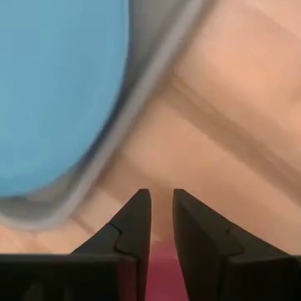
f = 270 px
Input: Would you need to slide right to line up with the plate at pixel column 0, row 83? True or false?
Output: False.
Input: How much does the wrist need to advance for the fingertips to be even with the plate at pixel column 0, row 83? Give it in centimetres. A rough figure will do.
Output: 15
